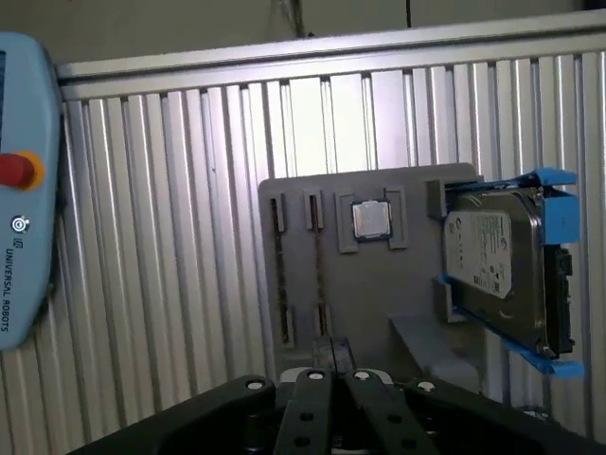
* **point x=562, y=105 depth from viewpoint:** 14 in
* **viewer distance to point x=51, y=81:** 14 in
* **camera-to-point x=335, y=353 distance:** 6 in
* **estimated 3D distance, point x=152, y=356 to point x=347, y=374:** 13 in
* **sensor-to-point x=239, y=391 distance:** 4 in
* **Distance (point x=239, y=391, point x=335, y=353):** 2 in
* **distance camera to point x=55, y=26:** 15 in
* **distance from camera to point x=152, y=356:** 15 in
